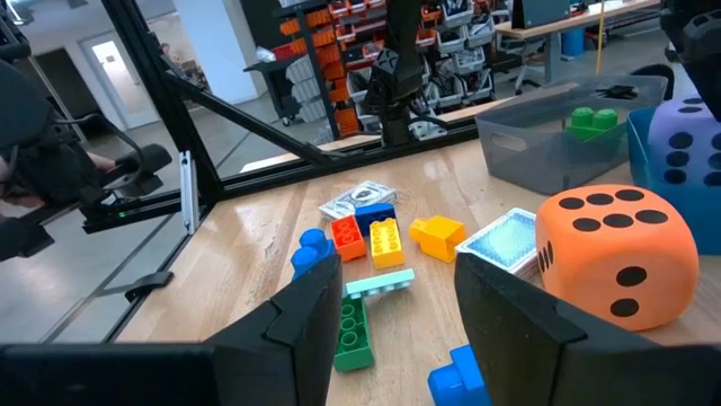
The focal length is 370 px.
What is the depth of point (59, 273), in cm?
257.4
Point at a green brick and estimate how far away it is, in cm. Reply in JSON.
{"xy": [354, 351], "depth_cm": 27.4}
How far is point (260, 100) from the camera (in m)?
5.052
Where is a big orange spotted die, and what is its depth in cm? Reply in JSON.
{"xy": [614, 238], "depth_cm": 22.8}
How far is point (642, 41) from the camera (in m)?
3.669
